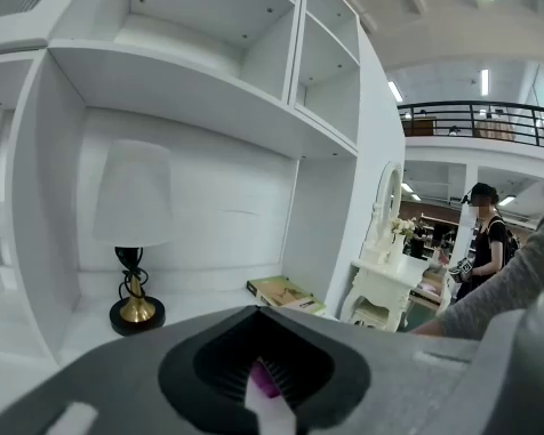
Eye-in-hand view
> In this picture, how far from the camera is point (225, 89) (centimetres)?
24.1 cm
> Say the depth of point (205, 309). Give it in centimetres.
40.9 cm
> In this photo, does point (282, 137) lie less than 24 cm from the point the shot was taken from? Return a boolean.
false
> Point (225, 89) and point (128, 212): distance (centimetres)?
25.4 cm
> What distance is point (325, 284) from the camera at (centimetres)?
53.4 cm
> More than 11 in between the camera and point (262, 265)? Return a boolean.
true
